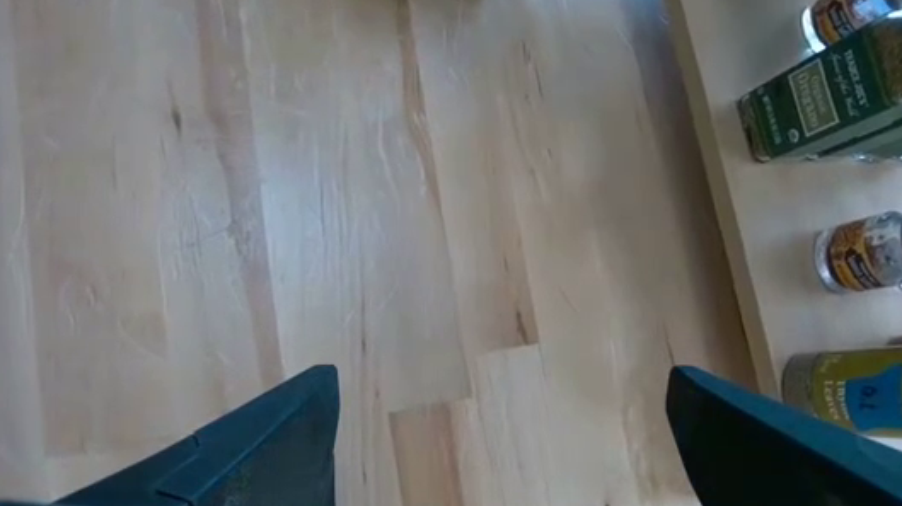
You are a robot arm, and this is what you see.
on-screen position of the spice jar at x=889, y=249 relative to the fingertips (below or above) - Above
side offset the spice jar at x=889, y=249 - Right 22 centimetres
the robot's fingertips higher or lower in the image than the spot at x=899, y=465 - Higher
